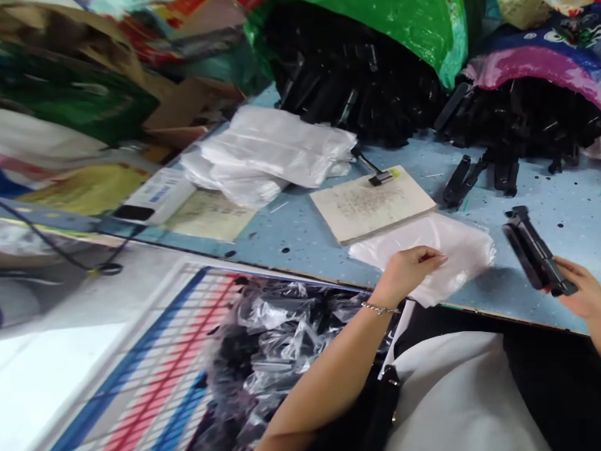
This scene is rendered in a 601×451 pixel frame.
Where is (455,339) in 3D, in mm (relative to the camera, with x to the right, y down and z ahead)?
(228, 274, 385)

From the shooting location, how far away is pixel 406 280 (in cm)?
34.5

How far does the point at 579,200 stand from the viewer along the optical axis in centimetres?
30.7

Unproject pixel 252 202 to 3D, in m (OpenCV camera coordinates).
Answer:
(-0.079, -0.057, 0.616)

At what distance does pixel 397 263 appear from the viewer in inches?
14.16

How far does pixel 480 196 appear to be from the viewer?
16.30 inches

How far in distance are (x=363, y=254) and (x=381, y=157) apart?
0.29m

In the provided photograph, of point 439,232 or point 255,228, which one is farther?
point 255,228

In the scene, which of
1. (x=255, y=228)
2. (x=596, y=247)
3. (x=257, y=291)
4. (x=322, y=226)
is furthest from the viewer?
(x=257, y=291)

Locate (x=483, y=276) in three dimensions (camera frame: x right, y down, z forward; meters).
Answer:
(0.264, 0.120, 0.349)

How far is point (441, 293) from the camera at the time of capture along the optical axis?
0.37 metres

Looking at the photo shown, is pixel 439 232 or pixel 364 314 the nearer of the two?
pixel 364 314

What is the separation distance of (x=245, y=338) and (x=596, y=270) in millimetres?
1054

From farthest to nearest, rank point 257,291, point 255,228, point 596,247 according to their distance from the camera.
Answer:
point 257,291 > point 255,228 > point 596,247

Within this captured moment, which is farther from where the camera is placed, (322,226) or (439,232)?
(322,226)

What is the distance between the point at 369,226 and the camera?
472mm

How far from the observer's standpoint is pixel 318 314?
807 mm

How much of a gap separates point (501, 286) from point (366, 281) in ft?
0.77

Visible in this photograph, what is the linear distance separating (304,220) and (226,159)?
18.3 cm

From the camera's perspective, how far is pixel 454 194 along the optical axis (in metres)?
0.43

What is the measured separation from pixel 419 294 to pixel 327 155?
1.266 ft

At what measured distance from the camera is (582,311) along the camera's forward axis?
196mm

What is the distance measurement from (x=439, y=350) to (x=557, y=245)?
13.04 inches
